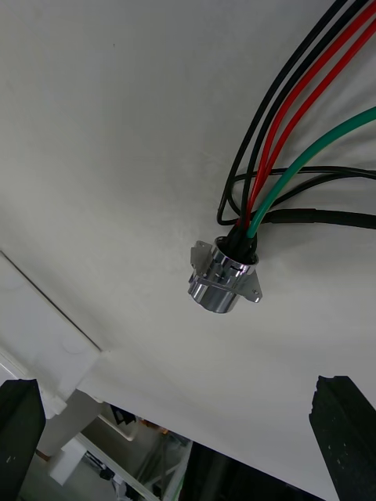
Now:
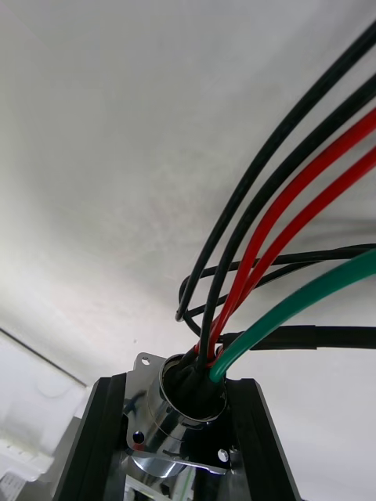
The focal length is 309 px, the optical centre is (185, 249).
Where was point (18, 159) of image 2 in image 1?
[93, 152]
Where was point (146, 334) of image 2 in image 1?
[157, 288]
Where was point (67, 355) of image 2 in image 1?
[93, 311]
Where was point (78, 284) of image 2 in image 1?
[114, 244]
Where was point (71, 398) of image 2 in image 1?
[87, 358]
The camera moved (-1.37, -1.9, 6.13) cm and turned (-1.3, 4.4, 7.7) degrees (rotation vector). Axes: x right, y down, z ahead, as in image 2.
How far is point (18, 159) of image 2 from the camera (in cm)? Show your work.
Match in image 1: (93, 152)
Lens distortion: small
With the camera's turn undone = (93, 152) rotated by (1.3, -4.4, -7.7) degrees = (53, 157)
Disparity in x = 53 - 18 = 35 px
Pixels from centre = 53 - 185 = -132 px
Depth = (focal length × move right - pixels from centre × move ahead) / disparity = (309 × (-1.37) - (-132) × 6.13) / 35 = (-423.33 - (-809.16)) / 35 = 385.83 / 35 = 11.0 cm
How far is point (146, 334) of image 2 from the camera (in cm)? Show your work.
Match in image 1: (157, 288)
Lens distortion: small
With the camera's turn undone = (157, 288) rotated by (1.3, -4.4, -7.7) degrees = (138, 286)
Disparity in y = 286 - 334 = -48 px
Pixels from centre = 286 - 249 = 37 px
Depth = (focal length × move down - pixels from centre × move ahead) / disparity = (309 × (-1.9) - 37 × 6.13) / (-48) = (-587.1 - 226.81) / (-48) = -813.91 / (-48) = 17.0 cm
